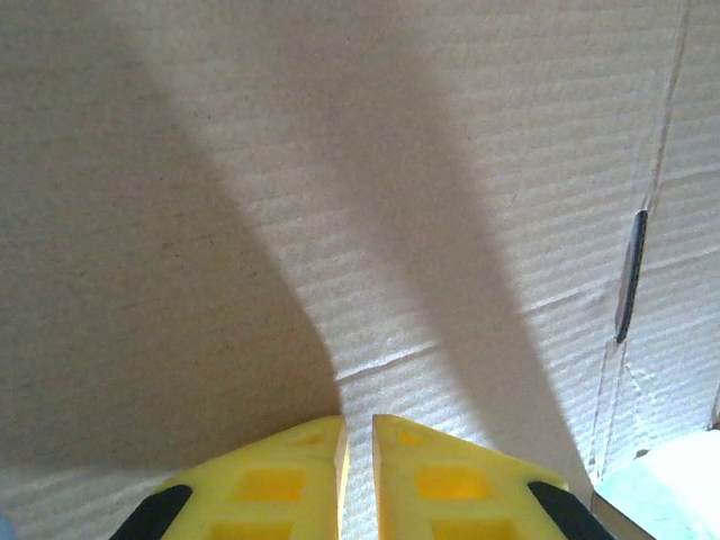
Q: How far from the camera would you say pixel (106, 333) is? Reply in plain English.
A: About 66 mm from the camera.
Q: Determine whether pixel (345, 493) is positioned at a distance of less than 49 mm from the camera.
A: No.
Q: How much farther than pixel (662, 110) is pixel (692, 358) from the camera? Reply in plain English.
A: Just about 44 mm.
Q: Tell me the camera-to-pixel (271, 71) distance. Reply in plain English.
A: It's about 66 mm away.
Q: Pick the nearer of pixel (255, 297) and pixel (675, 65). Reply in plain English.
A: Pixel (255, 297) is in front.
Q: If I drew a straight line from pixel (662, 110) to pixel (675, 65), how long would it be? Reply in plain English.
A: Looks like 10 mm.
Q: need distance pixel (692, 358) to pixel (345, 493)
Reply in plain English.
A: Best guess: 130 mm.
